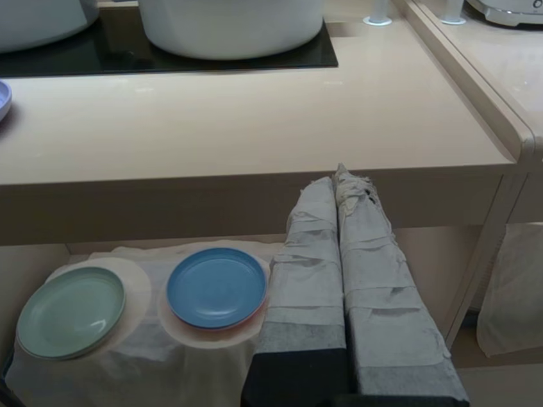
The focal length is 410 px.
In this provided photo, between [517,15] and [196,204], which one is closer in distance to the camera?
[196,204]

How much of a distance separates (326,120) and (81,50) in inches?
18.27

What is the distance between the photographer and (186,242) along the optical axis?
96.5 centimetres

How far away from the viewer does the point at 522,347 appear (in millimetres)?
759

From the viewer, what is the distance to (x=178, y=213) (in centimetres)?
47.1

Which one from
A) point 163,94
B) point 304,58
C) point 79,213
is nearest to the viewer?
point 79,213

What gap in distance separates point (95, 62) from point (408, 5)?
576 mm

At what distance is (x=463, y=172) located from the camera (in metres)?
0.431

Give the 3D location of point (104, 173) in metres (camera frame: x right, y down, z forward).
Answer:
(-0.175, -0.031, 0.448)

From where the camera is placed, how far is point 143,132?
0.507 metres

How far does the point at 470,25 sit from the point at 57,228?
2.544ft

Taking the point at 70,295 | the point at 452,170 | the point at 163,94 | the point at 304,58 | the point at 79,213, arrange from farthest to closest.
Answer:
the point at 70,295 → the point at 304,58 → the point at 163,94 → the point at 79,213 → the point at 452,170

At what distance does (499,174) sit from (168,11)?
50.4cm

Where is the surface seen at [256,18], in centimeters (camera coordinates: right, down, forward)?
(-2.0, -26.9, 60.7)

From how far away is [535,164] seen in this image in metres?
0.425

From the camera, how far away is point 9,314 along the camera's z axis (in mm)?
800

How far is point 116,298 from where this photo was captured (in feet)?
2.648

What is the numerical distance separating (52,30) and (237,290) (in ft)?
1.824

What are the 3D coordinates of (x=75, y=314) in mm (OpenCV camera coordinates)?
(-367, 209, 797)

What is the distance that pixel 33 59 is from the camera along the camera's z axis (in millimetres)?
697

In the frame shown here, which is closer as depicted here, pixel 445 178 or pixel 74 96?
pixel 445 178

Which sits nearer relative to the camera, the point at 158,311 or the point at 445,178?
the point at 445,178

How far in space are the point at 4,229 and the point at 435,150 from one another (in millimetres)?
493
